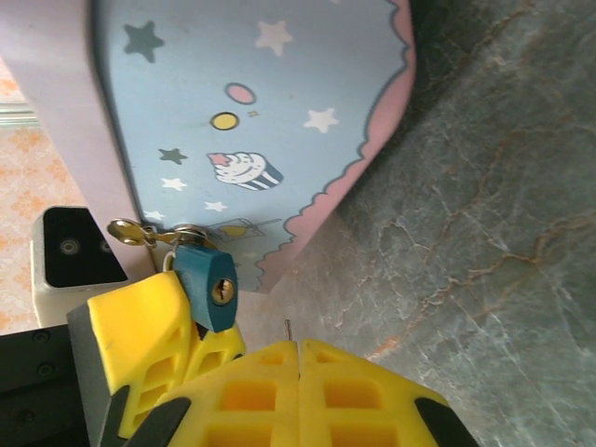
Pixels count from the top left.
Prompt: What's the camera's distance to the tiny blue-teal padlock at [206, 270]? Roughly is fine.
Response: In this image, the depth of the tiny blue-teal padlock at [206, 270] is roughly 11 cm.

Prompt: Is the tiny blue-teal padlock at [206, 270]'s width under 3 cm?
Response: yes

